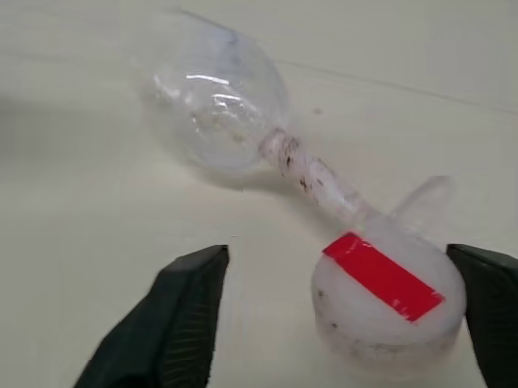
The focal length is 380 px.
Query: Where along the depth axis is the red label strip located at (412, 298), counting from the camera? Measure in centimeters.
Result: 8.2 cm.
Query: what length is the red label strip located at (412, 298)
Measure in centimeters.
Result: 2.7 cm.
